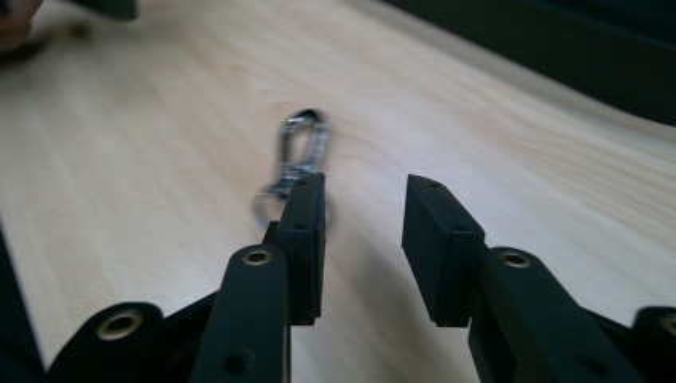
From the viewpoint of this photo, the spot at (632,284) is 10.8 cm away.
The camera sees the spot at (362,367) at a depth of 10.8 cm.
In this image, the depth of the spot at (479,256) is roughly 7.0 cm.
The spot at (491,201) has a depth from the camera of 13.0 cm.
